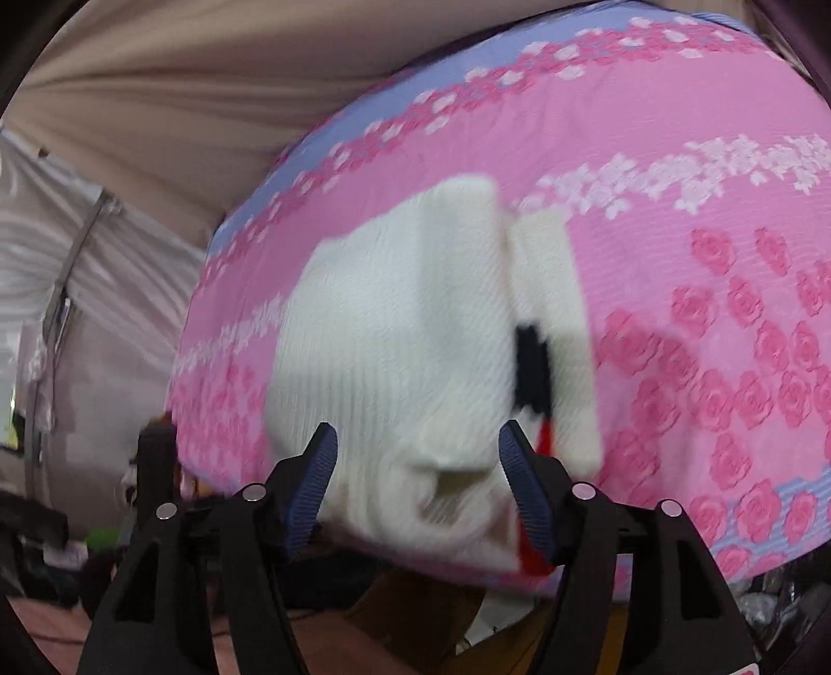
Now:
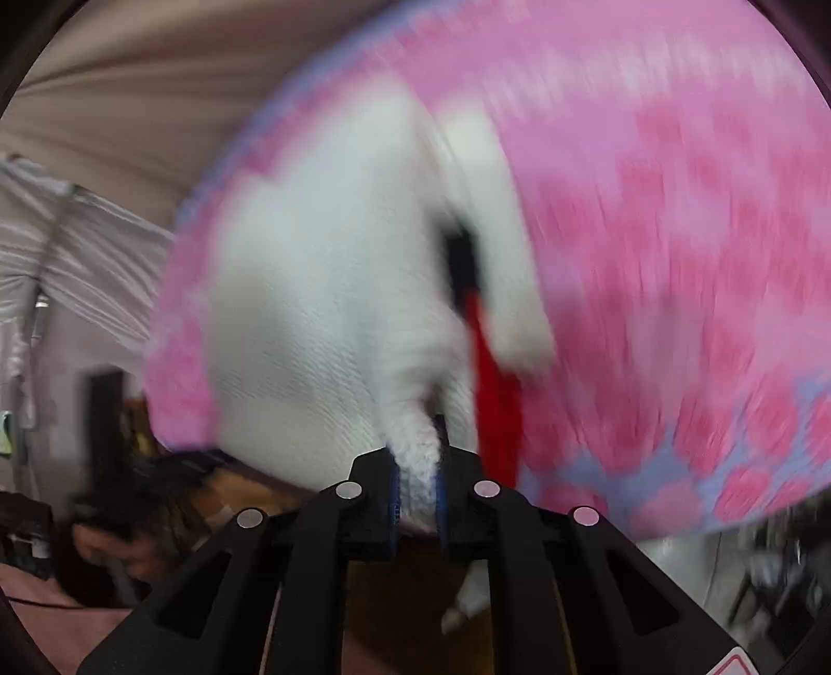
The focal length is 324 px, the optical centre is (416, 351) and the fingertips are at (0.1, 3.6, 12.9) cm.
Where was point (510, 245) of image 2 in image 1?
[576, 360]
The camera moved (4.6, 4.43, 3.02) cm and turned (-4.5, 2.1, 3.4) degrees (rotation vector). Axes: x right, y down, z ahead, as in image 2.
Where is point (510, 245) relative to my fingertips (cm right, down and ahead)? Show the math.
Same point in image 1: (576, 360)
Lens distortion: too large to triangulate
Depth ≈ 14.7 cm
Right of the camera ≈ 4.5 cm
Down from the camera ≈ -5.1 cm
Offset = (right, down, depth) − fingertips = (4.5, -5.1, 14.7) − (0.1, 3.6, 12.9) = (4.4, -8.7, 1.8) cm
Between the fingers? no
